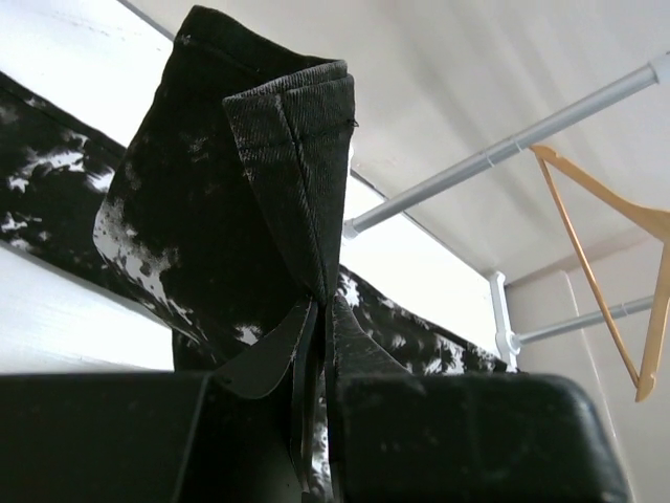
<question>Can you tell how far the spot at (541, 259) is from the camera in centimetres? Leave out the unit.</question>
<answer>100.0</answer>
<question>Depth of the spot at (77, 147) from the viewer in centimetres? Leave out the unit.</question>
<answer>39.8</answer>
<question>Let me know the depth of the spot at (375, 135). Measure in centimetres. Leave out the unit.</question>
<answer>69.7</answer>
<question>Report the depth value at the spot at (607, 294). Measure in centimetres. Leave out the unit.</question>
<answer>90.0</answer>
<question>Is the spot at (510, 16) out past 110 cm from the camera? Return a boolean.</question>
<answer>false</answer>
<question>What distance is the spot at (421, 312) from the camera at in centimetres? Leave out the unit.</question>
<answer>72.9</answer>
